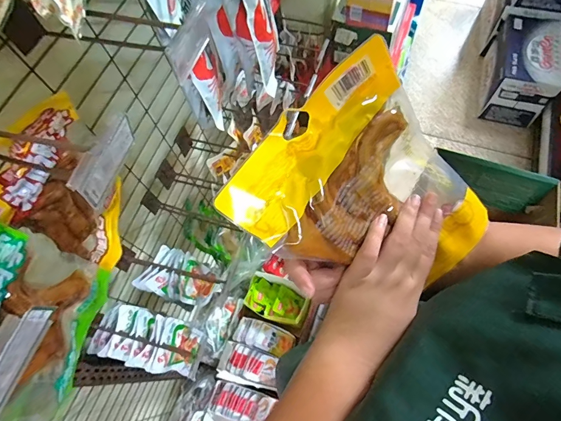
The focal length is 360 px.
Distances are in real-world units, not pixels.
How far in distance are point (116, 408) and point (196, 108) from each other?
65.4cm

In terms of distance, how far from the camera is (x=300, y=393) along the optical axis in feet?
0.888

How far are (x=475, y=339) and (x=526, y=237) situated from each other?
0.155 meters

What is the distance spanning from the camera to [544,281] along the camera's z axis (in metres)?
0.214

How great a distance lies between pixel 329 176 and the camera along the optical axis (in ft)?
0.905

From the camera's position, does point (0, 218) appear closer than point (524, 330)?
No

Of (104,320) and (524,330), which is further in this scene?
(104,320)

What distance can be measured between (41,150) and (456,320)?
0.405m

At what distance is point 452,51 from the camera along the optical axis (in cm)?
176.1

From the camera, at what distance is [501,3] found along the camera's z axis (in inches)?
63.40

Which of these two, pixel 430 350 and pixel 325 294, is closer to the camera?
pixel 430 350

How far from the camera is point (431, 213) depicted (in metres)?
0.314

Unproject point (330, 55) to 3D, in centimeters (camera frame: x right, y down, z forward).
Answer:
(14.4, -43.5, 98.7)

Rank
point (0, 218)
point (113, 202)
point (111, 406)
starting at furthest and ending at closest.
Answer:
1. point (111, 406)
2. point (113, 202)
3. point (0, 218)

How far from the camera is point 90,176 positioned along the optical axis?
25.2cm

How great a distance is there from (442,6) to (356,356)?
211.8 centimetres

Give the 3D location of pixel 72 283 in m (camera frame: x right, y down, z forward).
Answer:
(-0.227, 0.080, 0.412)

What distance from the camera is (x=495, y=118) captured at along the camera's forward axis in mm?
1570

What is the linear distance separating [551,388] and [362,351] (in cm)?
13.3

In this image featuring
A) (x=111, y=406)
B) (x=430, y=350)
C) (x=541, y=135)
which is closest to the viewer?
(x=430, y=350)

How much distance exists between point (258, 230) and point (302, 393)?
0.129 meters

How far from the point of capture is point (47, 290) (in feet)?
1.254

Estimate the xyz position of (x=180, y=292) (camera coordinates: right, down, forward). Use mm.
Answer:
(-174, 146, 648)
